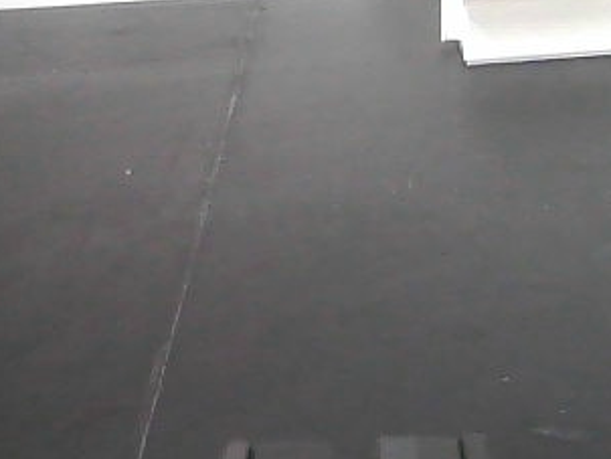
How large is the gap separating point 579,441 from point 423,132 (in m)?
0.269

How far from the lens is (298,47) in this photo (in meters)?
0.718

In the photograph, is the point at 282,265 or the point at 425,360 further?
the point at 282,265

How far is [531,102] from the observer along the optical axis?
23.45 inches

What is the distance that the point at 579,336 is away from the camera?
0.389m

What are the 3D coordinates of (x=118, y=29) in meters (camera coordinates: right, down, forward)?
(-0.144, -0.155, 0.787)

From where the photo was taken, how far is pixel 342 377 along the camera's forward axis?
0.384 metres

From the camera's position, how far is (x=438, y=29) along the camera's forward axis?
72.8 cm

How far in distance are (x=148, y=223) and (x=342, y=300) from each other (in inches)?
5.08

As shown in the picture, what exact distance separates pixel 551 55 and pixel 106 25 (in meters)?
0.354

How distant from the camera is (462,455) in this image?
105 mm

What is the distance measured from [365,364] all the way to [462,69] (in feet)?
1.045

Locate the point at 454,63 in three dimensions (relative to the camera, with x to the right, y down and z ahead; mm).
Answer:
(99, -110, 662)

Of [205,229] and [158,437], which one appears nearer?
[158,437]

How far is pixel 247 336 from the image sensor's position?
0.414m

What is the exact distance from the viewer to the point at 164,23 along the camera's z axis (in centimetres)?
79.3

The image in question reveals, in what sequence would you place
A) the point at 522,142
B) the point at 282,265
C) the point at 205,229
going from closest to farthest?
the point at 282,265
the point at 205,229
the point at 522,142

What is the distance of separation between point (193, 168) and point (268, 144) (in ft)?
0.155

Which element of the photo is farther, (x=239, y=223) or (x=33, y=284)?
(x=239, y=223)

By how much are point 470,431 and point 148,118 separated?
0.352 meters

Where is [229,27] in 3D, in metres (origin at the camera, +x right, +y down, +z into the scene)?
(-0.057, -0.154, 0.769)

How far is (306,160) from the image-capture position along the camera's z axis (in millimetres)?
555

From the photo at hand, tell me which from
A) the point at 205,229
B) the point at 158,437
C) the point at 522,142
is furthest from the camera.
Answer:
the point at 522,142
